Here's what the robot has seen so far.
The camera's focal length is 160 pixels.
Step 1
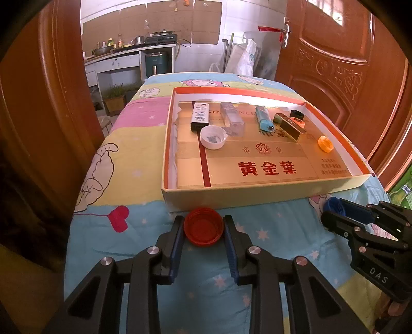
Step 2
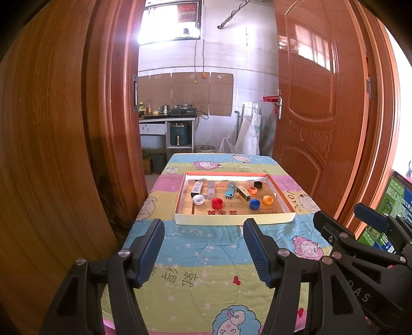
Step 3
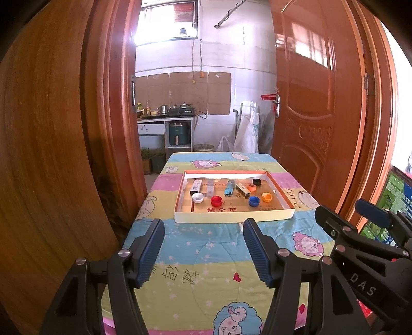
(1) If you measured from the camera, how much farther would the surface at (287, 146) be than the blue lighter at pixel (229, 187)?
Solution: Around 21.1 in deeper.
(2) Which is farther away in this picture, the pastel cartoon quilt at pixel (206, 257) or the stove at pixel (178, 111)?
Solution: Farther: the stove
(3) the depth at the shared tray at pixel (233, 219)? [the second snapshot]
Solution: Roughly 13.6 in from the viewpoint.
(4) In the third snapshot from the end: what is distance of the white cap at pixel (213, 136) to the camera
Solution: I'd say 7.1 in.
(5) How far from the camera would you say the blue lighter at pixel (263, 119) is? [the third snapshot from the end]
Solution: I'd say 8.5 in.
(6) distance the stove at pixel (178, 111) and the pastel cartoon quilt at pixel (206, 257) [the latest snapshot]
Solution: 67.1 in or so.
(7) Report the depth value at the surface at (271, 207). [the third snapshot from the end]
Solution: Roughly 5.5 in.
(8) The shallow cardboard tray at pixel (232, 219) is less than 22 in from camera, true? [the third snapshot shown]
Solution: yes
